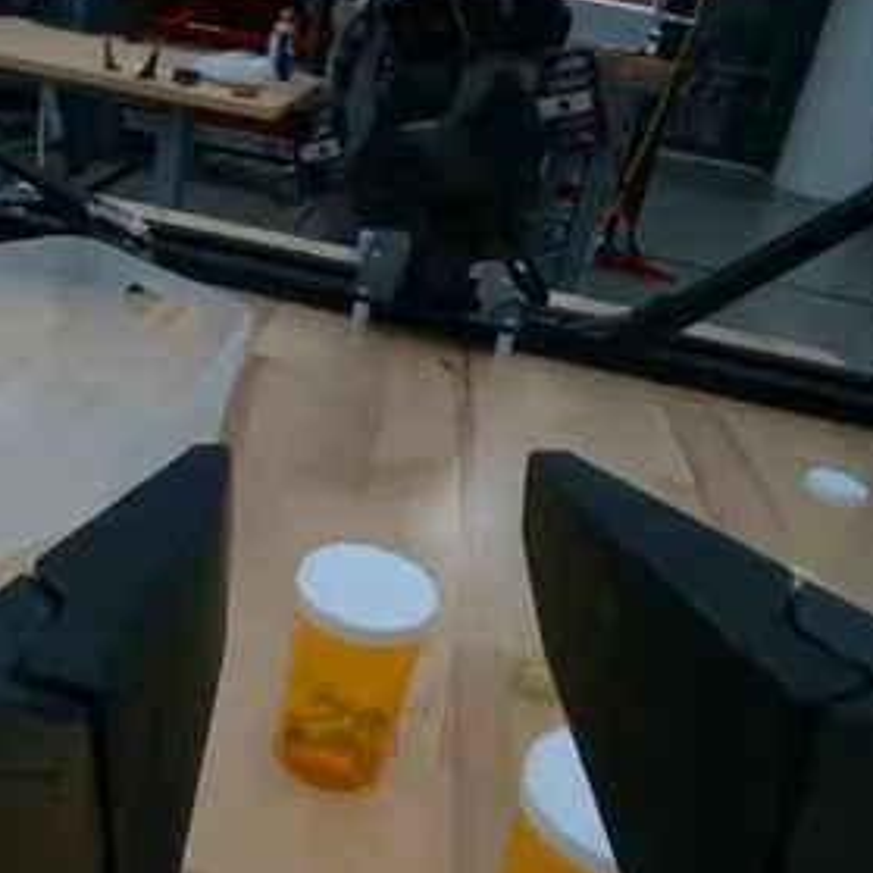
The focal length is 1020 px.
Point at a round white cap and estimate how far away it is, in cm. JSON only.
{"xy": [367, 589], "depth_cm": 32.3}
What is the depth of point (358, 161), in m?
0.566
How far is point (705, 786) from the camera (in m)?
0.070
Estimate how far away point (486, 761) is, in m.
0.356
